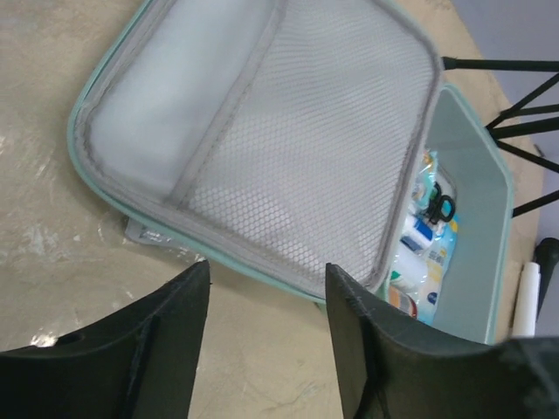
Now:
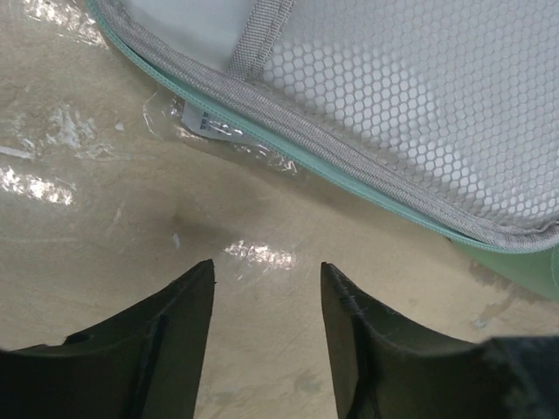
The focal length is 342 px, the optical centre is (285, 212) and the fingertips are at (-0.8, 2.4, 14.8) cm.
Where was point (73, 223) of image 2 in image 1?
[29, 314]
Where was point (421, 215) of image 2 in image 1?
[290, 286]
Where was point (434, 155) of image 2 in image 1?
[292, 249]
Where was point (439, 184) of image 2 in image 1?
[298, 266]
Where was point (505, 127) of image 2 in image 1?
[329, 231]
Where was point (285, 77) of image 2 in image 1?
[202, 207]
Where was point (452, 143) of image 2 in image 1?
[301, 241]
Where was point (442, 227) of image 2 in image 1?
[303, 293]
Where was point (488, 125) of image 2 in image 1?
[320, 230]
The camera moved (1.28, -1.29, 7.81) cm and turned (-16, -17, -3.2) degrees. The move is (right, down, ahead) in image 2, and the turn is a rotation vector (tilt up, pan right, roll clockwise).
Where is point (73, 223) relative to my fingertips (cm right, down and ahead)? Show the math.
In image 1: (29, 314)
Lens distortion: small
Corrected for the turn = (29, 314) rotated by (16, 17, 3.2) degrees = (166, 198)
Parallax in x = 166 - 73 = 93 px
Pixels from centre = 166 - 285 = -119 px
Depth = (focal length · move right - pixels from centre · move ahead) / parallax = (342 · 1.28 - (-119) · 7.81) / 93 = (437.76 - (-929.39)) / 93 = 1367.15 / 93 = 14.7 cm
Right of the camera = (x - centre x) · depth / focal length = (73 - 285) · 14.7 / 342 = -9.1 cm
Down from the camera = (y - centre y) · depth / focal length = (223 - 212) · 14.7 / 342 = 0.5 cm
Offset = (right, down, depth) - fingertips = (-9.1, 0.5, 14.7) - (-0.8, 2.4, 14.8) = (-8.3, -1.9, -0.1) cm
If I closed now, would that point be between the fingertips? no
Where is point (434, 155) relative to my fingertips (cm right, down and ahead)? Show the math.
In image 1: (292, 249)
Lens distortion: small
Corrected for the turn = (292, 249) rotated by (16, 17, 3.2) degrees = (399, 155)
Parallax in x = 399 - 434 = -35 px
Pixels from centre = 399 - 285 = 114 px
Depth = (focal length · move right - pixels from centre · move ahead) / parallax = (342 · 1.28 - 114 · 7.81) / (-35) = (437.76 - 890.34) / (-35) = -452.58 / (-35) = 12.9 cm
Right of the camera = (x - centre x) · depth / focal length = (434 - 285) · 12.9 / 342 = 5.6 cm
Down from the camera = (y - centre y) · depth / focal length = (155 - 212) · 12.9 / 342 = -2.2 cm
Offset = (right, down, depth) - fingertips = (5.6, -2.2, 12.9) - (-0.8, 2.4, 14.8) = (6.4, -4.6, -1.9) cm
If I closed now, would that point be between the fingertips? no
